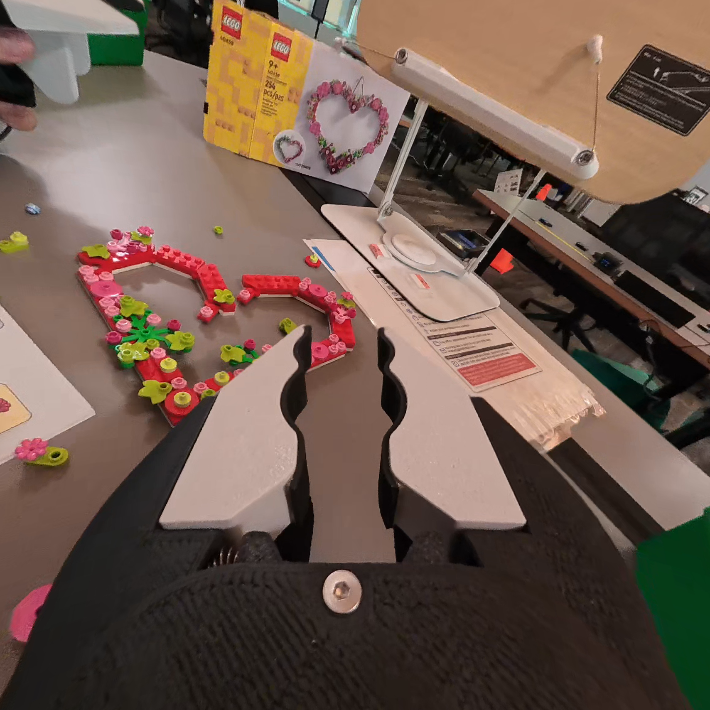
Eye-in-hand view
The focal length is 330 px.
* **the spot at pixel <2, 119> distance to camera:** 23.8cm
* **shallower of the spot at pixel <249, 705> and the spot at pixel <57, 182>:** the spot at pixel <249, 705>
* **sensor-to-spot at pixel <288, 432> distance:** 8.3cm
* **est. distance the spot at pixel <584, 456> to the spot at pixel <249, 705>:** 33.3cm
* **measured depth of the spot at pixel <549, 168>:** 30.9cm
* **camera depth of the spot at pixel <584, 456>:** 29.3cm
